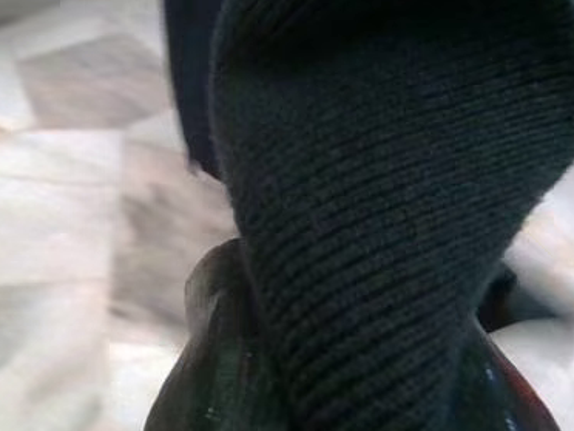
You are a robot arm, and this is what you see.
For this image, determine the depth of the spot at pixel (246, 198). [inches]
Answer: 2.6 in
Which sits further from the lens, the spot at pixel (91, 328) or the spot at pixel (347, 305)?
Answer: the spot at pixel (91, 328)
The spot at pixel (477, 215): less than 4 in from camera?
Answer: yes
